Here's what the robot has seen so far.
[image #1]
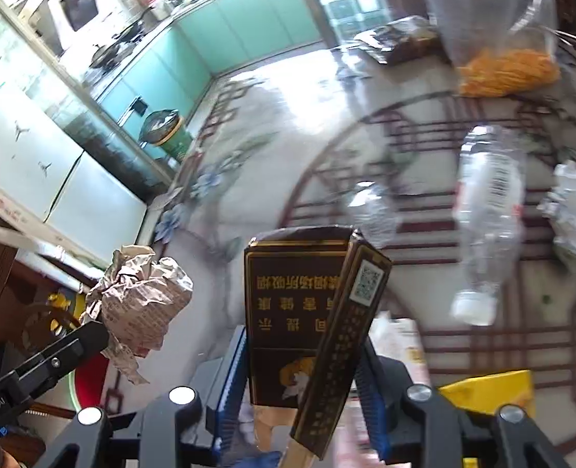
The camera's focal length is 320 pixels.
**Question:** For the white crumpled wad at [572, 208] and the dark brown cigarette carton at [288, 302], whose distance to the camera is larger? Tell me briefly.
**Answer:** Probably the white crumpled wad.

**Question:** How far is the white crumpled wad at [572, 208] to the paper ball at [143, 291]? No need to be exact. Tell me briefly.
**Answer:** It comes to 315 millimeters.

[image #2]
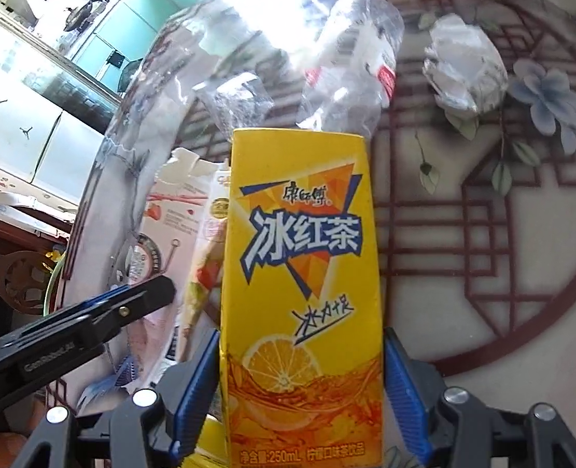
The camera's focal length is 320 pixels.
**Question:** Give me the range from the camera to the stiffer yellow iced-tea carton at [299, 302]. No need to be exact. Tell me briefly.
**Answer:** About 101 millimeters from the camera.

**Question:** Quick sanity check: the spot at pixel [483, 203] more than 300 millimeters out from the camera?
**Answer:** no

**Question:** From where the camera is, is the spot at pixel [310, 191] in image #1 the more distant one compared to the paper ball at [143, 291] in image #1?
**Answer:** yes

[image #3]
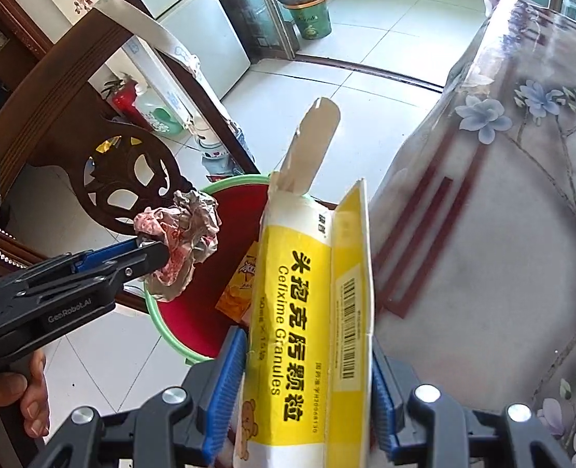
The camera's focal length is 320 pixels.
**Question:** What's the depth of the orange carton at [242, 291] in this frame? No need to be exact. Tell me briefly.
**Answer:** Estimated at 497 millimeters.

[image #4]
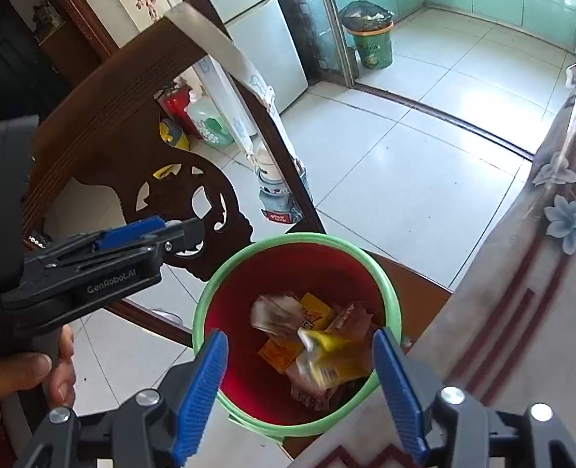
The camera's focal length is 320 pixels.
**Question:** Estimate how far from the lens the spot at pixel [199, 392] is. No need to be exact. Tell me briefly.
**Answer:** It's about 81 millimeters away.

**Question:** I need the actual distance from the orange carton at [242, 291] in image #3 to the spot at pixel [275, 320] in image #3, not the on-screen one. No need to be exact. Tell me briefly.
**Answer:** ~402 millimeters

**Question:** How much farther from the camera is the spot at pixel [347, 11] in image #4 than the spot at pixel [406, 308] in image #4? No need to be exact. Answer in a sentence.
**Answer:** The spot at pixel [347, 11] in image #4 is 953 millimeters farther back.

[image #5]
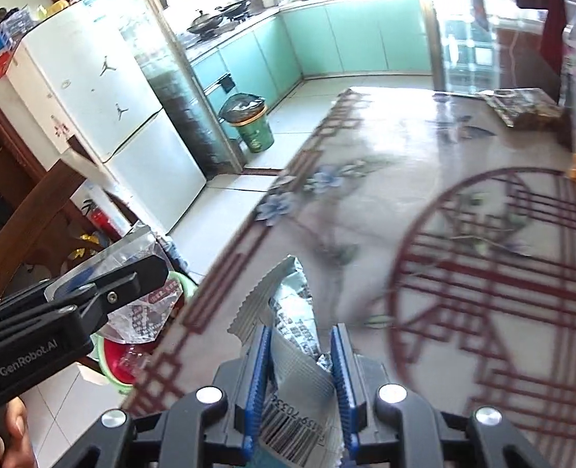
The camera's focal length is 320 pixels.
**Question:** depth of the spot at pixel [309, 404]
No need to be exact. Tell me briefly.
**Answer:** 101 millimeters, roughly.

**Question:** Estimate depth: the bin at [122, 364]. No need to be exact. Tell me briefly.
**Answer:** Around 523 millimeters.

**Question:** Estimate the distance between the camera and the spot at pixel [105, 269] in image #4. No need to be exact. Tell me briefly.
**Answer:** Somewhere near 128 millimeters.

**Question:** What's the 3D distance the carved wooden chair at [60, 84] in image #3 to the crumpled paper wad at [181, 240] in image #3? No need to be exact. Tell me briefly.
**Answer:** Estimated: 319 millimeters.

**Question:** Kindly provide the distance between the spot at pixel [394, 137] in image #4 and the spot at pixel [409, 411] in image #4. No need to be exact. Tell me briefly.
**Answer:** Roughly 1394 millimeters in a straight line.

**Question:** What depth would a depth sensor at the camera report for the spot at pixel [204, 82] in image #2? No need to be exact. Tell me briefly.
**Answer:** It's roughly 363 millimeters from the lens.

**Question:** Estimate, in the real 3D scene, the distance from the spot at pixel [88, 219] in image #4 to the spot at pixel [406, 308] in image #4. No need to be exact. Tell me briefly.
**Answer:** My estimate is 1986 millimeters.

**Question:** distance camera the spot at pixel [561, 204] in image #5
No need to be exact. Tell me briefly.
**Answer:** Its depth is about 300 millimeters.

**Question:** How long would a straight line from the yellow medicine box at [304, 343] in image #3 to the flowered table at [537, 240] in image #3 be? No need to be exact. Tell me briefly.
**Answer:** approx 211 millimeters

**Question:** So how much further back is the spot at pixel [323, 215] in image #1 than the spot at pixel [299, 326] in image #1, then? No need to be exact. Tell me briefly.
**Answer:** It's 234 millimeters deeper.

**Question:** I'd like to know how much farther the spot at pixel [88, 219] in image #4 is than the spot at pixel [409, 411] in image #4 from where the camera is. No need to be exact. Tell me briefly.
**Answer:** Close to 1714 millimeters.

